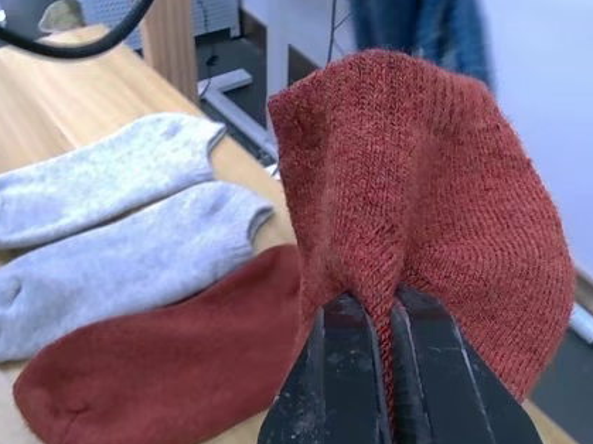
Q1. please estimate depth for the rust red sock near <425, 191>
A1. 0.118 meters

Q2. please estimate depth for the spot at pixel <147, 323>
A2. 0.309 meters

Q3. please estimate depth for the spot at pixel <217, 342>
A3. 0.307 meters

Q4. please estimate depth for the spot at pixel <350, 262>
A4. 0.104 meters

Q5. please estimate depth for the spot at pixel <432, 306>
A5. 0.088 meters

